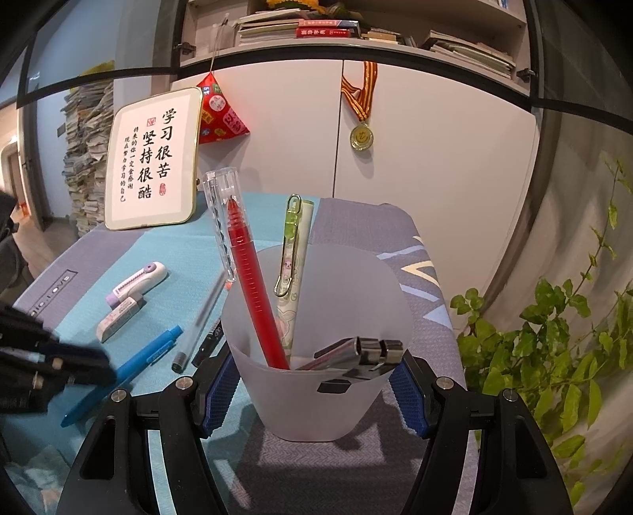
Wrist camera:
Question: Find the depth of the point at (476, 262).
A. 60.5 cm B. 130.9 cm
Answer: A

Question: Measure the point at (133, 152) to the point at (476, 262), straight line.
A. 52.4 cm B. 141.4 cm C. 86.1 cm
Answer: C

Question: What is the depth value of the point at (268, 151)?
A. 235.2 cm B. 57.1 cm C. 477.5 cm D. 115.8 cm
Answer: B

